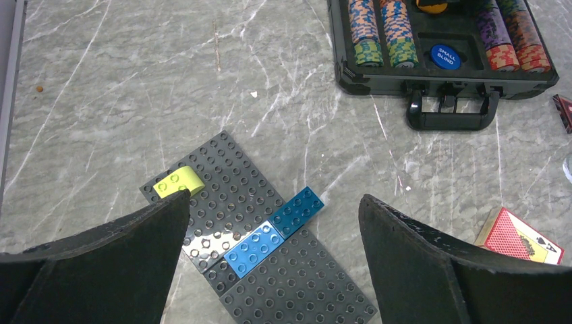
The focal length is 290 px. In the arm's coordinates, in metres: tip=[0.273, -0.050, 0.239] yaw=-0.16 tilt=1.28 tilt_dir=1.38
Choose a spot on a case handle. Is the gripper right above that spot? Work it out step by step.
Case handle: pixel (446, 117)
Spot straight below the gripper: (262, 245)
Error right in the image ≈ 0.261 m
Error up in the image ≈ 0.187 m
Image right, in the arm's axes = (cos(yaw), sin(yaw)) = (cos(-0.16), sin(-0.16)) = (0.987, -0.159)
Image up, in the arm's axes = (-sin(yaw), cos(yaw)) = (0.159, 0.987)
Move = error right * image right + error up * image up = 0.261 * (0.987, -0.159) + 0.187 * (0.159, 0.987) = (0.287, 0.143) m
Goal = tip + move = (0.273, -0.050) + (0.287, 0.143) = (0.560, 0.093) m
Length of the move = sqrt(0.287^2 + 0.143^2) = 0.321 m
Lined up (within 0.02 m)? 0.321 >= 0.02, so no
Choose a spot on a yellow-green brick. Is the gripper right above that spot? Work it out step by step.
Yellow-green brick: pixel (178, 183)
Spot straight below the gripper: (262, 245)
Error right in the image ≈ -0.099 m
Error up in the image ≈ 0.066 m
Image right, in the arm's axes = (cos(yaw), sin(yaw)) = (cos(-0.16), sin(-0.16)) = (0.987, -0.159)
Image up, in the arm's axes = (-sin(yaw), cos(yaw)) = (0.159, 0.987)
Move = error right * image right + error up * image up = -0.099 * (0.987, -0.159) + 0.066 * (0.159, 0.987) = (-0.087, 0.081) m
Goal = tip + move = (0.273, -0.050) + (-0.087, 0.081) = (0.186, 0.031) m
Length of the move = sqrt((-0.087)^2 + 0.081^2) = 0.119 m
Lined up (within 0.02 m)? 0.119 >= 0.02, so no
